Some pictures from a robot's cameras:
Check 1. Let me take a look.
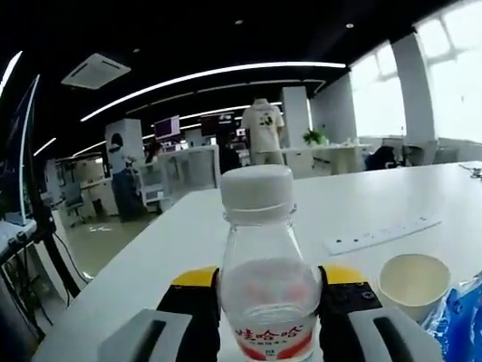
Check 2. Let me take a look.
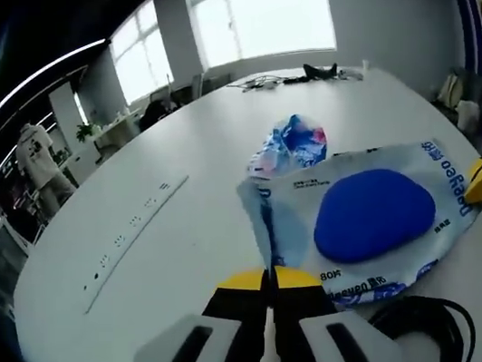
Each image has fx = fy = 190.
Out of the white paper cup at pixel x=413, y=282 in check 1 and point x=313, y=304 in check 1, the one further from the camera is the white paper cup at pixel x=413, y=282 in check 1.
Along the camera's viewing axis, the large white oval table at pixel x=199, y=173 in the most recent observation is 0.33 m out.
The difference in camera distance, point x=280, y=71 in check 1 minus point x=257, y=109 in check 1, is 2.13 m.
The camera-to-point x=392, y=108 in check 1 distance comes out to 2.41 m.
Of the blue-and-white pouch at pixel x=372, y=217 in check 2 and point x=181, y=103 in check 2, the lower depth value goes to the blue-and-white pouch at pixel x=372, y=217 in check 2.
